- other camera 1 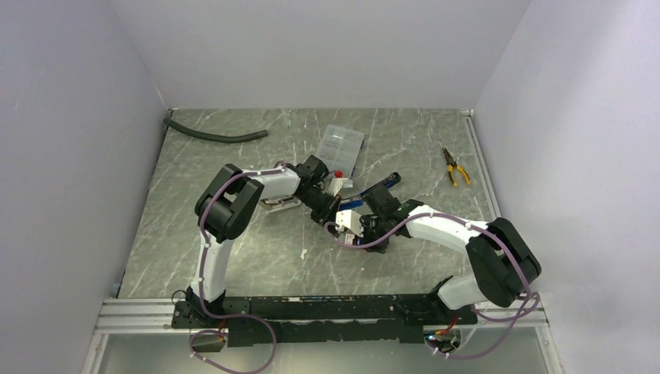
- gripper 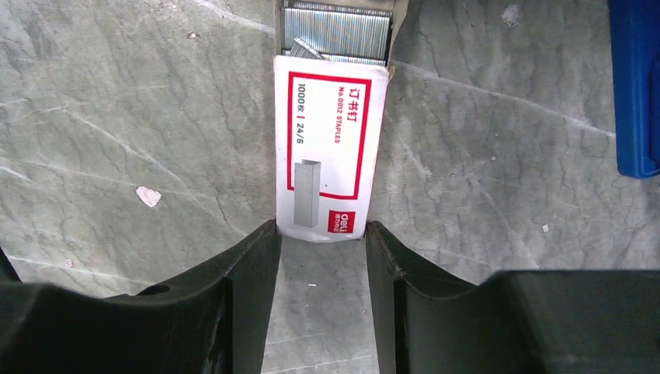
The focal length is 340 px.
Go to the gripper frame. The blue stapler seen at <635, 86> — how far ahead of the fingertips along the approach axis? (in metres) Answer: about 0.029 m
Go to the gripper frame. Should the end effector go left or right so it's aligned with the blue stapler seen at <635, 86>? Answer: right
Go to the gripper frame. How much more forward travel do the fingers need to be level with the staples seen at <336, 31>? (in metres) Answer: about 0.021 m
